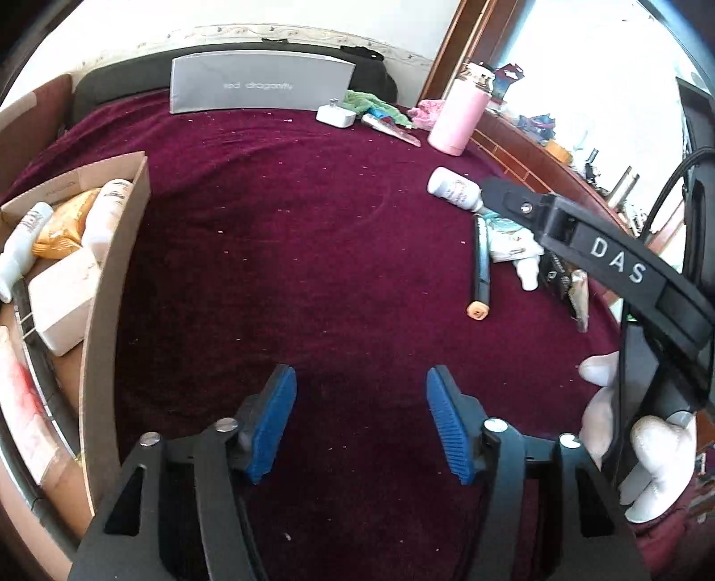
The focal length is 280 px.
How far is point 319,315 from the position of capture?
0.492 feet

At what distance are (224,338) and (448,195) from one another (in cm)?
25.6

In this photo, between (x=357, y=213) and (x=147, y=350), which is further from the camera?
(x=357, y=213)

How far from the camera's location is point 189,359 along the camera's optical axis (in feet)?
0.37

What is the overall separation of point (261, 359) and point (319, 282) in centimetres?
6.1

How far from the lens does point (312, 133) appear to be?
0.31 metres

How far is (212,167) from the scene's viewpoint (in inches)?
8.15

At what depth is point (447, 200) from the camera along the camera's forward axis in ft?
0.92

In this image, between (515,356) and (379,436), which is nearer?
(379,436)

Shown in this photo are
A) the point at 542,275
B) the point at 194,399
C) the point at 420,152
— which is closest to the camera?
the point at 194,399

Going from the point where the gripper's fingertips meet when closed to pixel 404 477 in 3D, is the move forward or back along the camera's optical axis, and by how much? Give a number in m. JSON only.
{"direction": "back", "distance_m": 0.023}

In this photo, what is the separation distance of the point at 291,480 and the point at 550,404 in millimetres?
180

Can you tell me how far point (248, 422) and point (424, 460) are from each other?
8.8cm

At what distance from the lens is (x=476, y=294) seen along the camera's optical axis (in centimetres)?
18.3

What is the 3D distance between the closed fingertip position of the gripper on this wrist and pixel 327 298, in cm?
4.9

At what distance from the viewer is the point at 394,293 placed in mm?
176

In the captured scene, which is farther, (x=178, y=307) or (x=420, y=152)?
(x=420, y=152)

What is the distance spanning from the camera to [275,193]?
0.21m

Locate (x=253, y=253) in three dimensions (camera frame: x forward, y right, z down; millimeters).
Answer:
(163, -67, -31)

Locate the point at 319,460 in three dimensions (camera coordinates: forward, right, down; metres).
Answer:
(0.104, -0.017, 0.069)

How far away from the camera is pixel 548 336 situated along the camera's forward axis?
0.656 feet

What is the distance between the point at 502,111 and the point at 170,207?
4.436 feet

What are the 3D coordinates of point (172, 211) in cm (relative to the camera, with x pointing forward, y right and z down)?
(16.5, -14.1, -6.9)

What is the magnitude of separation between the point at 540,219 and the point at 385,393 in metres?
0.11

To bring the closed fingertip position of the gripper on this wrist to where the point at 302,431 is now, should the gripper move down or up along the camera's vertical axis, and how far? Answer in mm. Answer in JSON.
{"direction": "down", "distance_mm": 22}

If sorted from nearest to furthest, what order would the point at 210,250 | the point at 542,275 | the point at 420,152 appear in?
the point at 210,250 → the point at 542,275 → the point at 420,152

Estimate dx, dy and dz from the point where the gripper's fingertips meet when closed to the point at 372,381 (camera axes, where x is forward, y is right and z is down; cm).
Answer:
(0.4, 0.7, 0.6)
